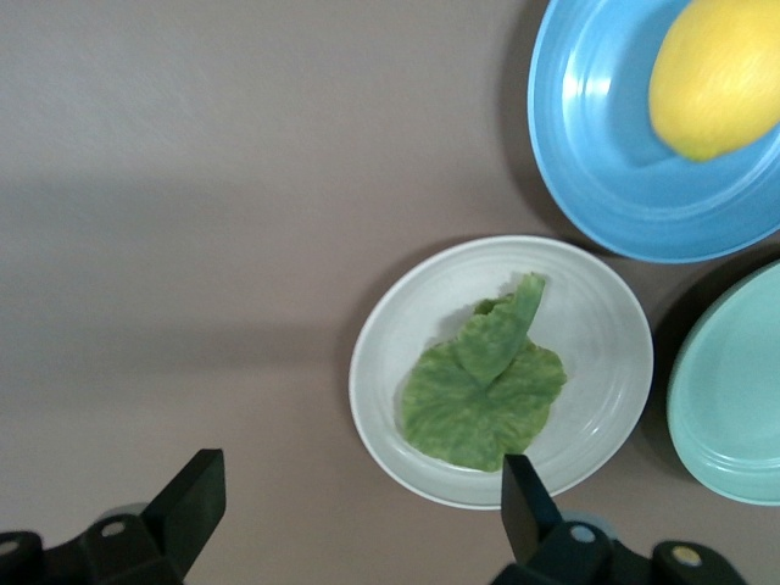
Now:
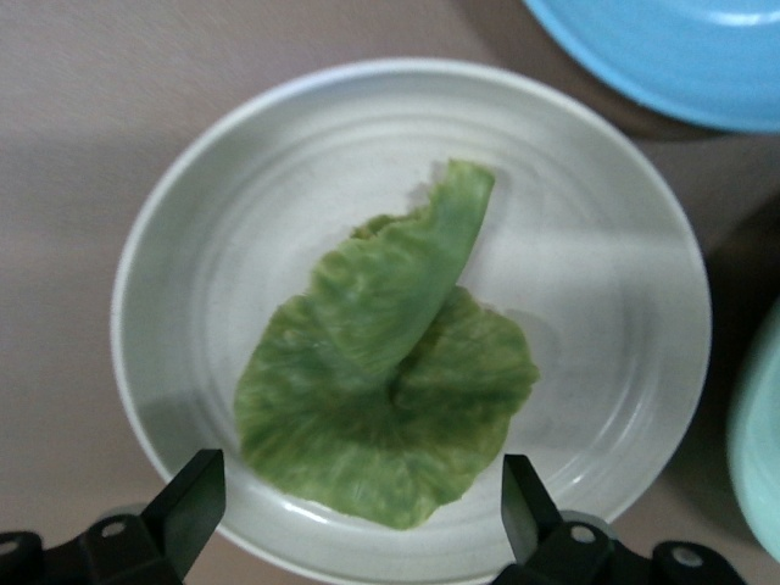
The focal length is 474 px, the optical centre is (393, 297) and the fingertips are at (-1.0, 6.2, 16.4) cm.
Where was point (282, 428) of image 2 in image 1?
[424, 415]
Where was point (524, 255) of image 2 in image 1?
[557, 317]
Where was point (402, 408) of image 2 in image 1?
[491, 401]
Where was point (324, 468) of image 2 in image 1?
[444, 439]
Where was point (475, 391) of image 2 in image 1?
[531, 390]
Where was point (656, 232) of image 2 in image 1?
[623, 308]
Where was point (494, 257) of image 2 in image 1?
[542, 318]
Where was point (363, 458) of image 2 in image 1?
[467, 432]
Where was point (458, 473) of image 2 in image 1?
[522, 437]
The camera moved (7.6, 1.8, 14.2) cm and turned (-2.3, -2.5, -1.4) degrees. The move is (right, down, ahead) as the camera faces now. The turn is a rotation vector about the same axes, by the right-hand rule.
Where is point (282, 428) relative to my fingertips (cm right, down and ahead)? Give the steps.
Same point in image 1: (424, 415)
Lens distortion: small
Without the rotation = (424, 415) rotated by (2.3, 2.5, 1.4) degrees = (442, 396)
Parallax in x = 442 - 282 = 160 px
Pixels from centre = 442 - 393 = 49 px
Depth = (focal length * move right - pixels from centre * move ahead) / parallax = (474 * 7.6 - 49 * 14.2) / 160 = (3602.4 - 695.8) / 160 = 2906.6 / 160 = 18.2 cm
Right of the camera = (x - centre x) * depth / focal length = (282 - 393) * 18.2 / 474 = -4.3 cm
Down from the camera = (y - centre y) * depth / focal length = (428 - 297) * 18.2 / 474 = 5.0 cm
From the fingertips = (right, down, depth) - fingertips = (-4.3, 5.0, 18.2) - (-1.0, 6.2, 16.4) = (-3.3, -1.2, 1.8) cm
Is that point where the fingertips would close? no
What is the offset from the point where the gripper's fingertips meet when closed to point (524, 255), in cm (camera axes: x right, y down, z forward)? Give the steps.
Same point in image 1: (557, 317)
Lens distortion: small
Without the rotation = (557, 317) rotated by (2.3, 2.5, 1.4) degrees = (580, 302)
Parallax in x = 580 - 524 = 56 px
Pixels from centre = 580 - 393 = 187 px
Depth = (focal length * move right - pixels from centre * move ahead) / parallax = (474 * 7.6 - 187 * 14.2) / 56 = (3602.4 - 2655.4) / 56 = 947 / 56 = 16.9 cm
Right of the camera = (x - centre x) * depth / focal length = (524 - 393) * 16.9 / 474 = 4.7 cm
Down from the camera = (y - centre y) * depth / focal length = (255 - 297) * 16.9 / 474 = -1.5 cm
From the fingertips = (right, down, depth) - fingertips = (4.7, -1.5, 16.9) - (-1.0, 6.2, 16.4) = (5.7, -7.7, 0.5) cm
Is that point where the fingertips would close? no
